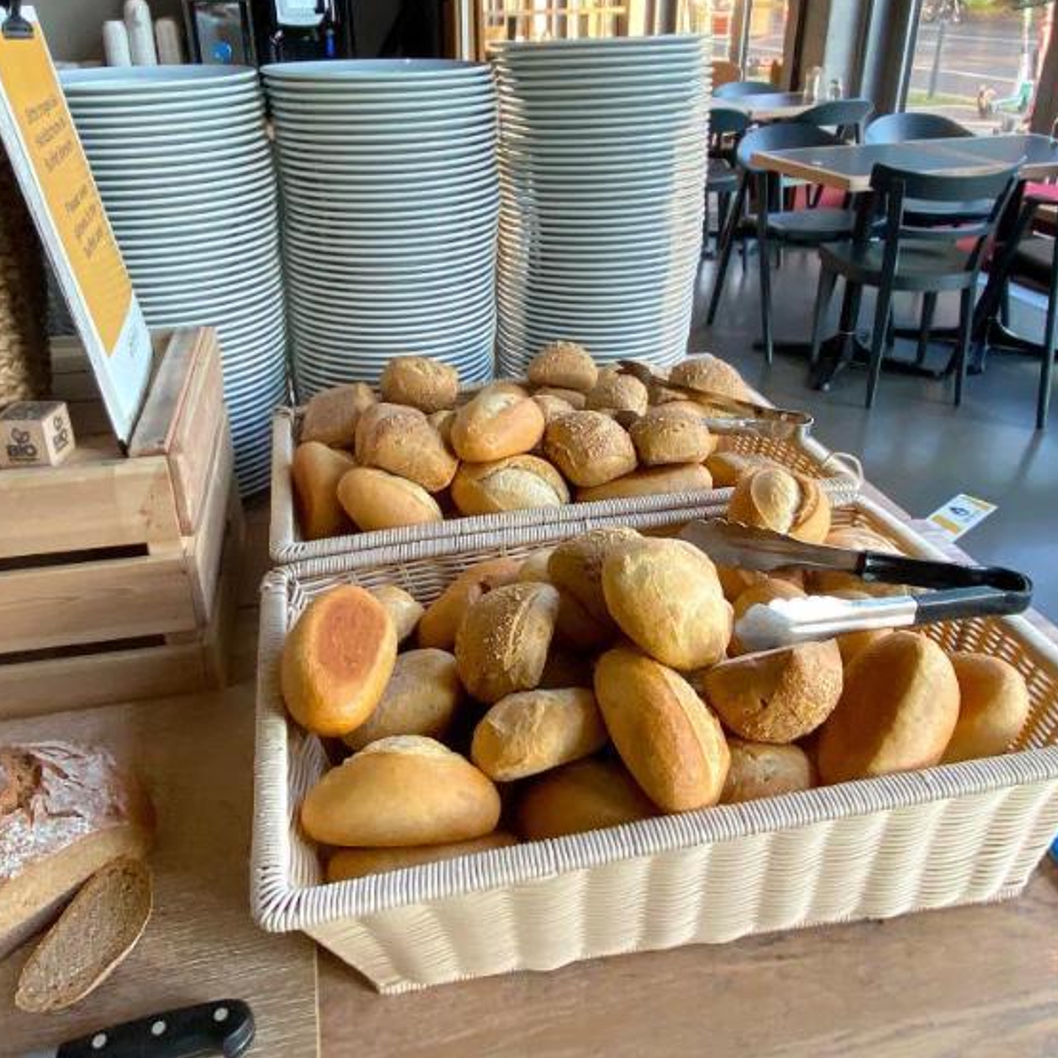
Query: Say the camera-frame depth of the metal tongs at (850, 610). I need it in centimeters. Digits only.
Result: 62.4
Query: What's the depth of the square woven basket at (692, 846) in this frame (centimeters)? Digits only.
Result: 53.8
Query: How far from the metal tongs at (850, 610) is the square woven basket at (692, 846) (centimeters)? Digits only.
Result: 16.2
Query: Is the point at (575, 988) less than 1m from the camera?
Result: Yes.
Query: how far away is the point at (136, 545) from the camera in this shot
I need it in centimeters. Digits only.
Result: 76.8
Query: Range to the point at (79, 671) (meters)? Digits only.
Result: 0.777
